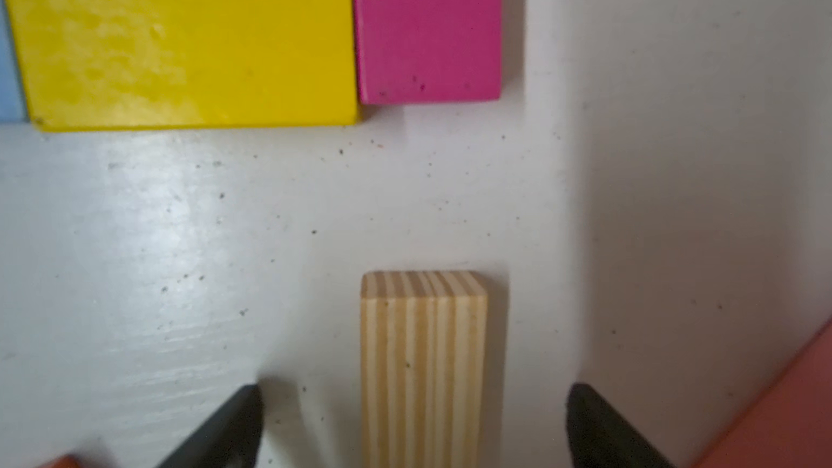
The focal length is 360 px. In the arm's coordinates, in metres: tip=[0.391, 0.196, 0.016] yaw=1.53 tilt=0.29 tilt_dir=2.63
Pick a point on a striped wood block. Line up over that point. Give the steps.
Striped wood block: at (421, 389)
Where the gripper would land: (412, 409)
Gap right in the image ≈ 0.002 m
Gap up in the image ≈ 0.009 m
Image right, in the arm's axes = (cos(yaw), sin(yaw)) = (cos(1.53), sin(1.53)) = (0.041, 0.999)
Image up, in the arm's axes = (-sin(yaw), cos(yaw)) = (-0.999, 0.041)
Move = gap right × image right + gap up × image up = 0.002 × (0.041, 0.999) + 0.009 × (-0.999, 0.041) = (-0.009, 0.002) m
New position = tip + move = (0.391, 0.196) + (-0.009, 0.002) = (0.382, 0.198) m
Length of the move = √((-0.009)² + 0.002²) = 0.009 m
Lined up to begin with (within 0.02 m)? 0.009 < 0.02, so yes
